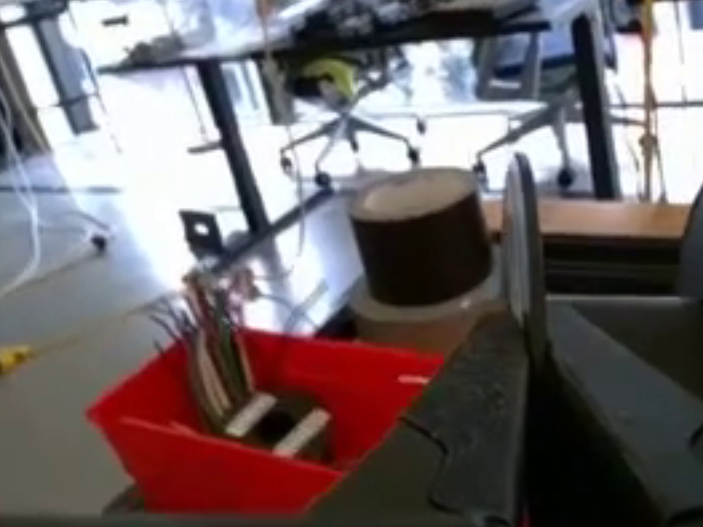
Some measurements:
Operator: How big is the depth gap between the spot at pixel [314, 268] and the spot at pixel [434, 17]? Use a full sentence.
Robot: With the spot at pixel [434, 17] set to zero depth, the spot at pixel [314, 268] sits at 0.72 m.
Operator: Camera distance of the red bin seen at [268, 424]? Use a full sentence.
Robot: In this image, the depth of the red bin seen at [268, 424] is roughly 0.52 m.
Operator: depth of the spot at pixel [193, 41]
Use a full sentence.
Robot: The camera is separated from the spot at pixel [193, 41] by 2.74 m.
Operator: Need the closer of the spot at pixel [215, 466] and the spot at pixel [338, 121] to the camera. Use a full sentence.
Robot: In the depth comparison of the spot at pixel [215, 466] and the spot at pixel [338, 121], the closer one is the spot at pixel [215, 466].
